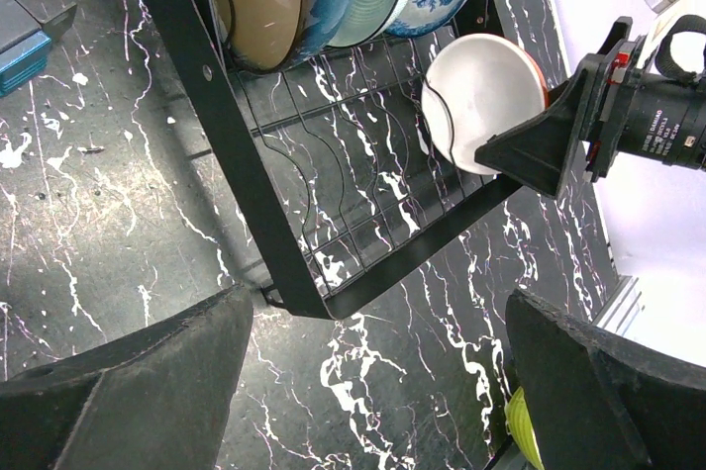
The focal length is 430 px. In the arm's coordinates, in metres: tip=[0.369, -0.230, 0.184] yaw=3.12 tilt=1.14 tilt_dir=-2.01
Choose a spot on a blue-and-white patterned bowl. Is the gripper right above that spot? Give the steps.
Blue-and-white patterned bowl: pixel (419, 25)
Where the gripper would land: (205, 288)
Error right in the image ≈ 0.136 m
Error up in the image ≈ 0.208 m
Image right, in the arm's axes = (cos(yaw), sin(yaw)) = (cos(3.12), sin(3.12)) = (-1.000, 0.022)
Image up, in the arm's axes = (-sin(yaw), cos(yaw)) = (-0.022, -1.000)
Move = error right × image right + error up × image up = 0.136 × (-1.000, 0.022) + 0.208 × (-0.022, -1.000) = (-0.141, -0.205) m
Target = tip + move = (0.369, -0.230) + (-0.141, -0.205) = (0.228, -0.435) m
Distance to move = √((-0.141)² + (-0.205)²) = 0.249 m
Lined up (within 0.02 m)? 0.249 ≥ 0.02, so no
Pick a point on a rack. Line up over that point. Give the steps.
Rack: pixel (353, 210)
Where the gripper would land: (205, 288)
Error right in the image ≈ 0.116 m
Error up in the image ≈ 0.064 m
Image right, in the arm's axes = (cos(yaw), sin(yaw)) = (cos(3.12), sin(3.12)) = (-1.000, 0.022)
Image up, in the arm's axes = (-sin(yaw), cos(yaw)) = (-0.022, -1.000)
Move = error right × image right + error up × image up = 0.116 × (-1.000, 0.022) + 0.064 × (-0.022, -1.000) = (-0.117, -0.061) m
Target = tip + move = (0.369, -0.230) + (-0.117, -0.061) = (0.252, -0.291) m
Distance to move = √((-0.117)² + (-0.061)²) = 0.132 m
Lined up to begin with (within 0.02 m)? 0.132 ≥ 0.02, so no
